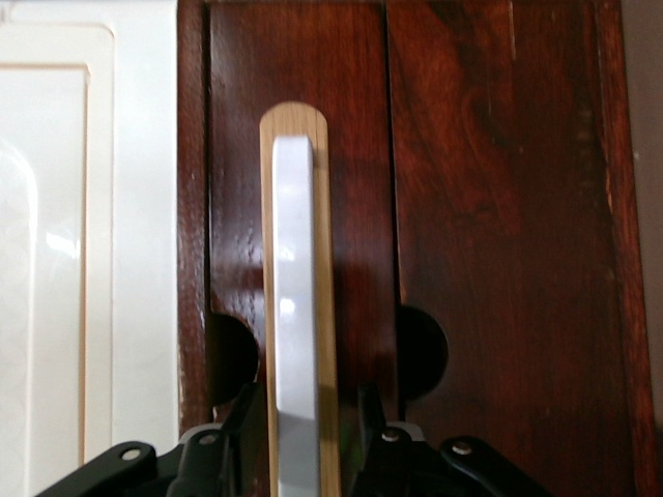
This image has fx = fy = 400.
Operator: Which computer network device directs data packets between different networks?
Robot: A router.
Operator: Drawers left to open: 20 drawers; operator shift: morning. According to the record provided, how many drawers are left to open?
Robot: There are 20 drawers left to open.
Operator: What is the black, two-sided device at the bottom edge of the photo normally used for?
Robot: It is normally used for grasping and holding objects.
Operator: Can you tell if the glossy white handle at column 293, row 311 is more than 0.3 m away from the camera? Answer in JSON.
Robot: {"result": false}
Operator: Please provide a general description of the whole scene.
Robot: A long, narrow object with a glossy white bar on a light wooden strip stands out in the centre, between the black fingers of a gripper. Behind it are dark reddish-brown wooden panels with two dark, rounded cutouts. A glossy white panel with a raised border occupies the left side.
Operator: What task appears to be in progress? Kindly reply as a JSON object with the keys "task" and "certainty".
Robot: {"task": "holding or approaching a long white and light-wood object with a gripper in front of dark wooden panels", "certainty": "low"}
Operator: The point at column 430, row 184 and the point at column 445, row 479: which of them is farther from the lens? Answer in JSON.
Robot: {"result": "point at column 430, row 184"}
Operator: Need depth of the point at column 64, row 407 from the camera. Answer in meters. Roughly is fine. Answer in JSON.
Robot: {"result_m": 0.17}
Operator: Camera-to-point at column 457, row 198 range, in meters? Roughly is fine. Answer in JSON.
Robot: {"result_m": 0.17}
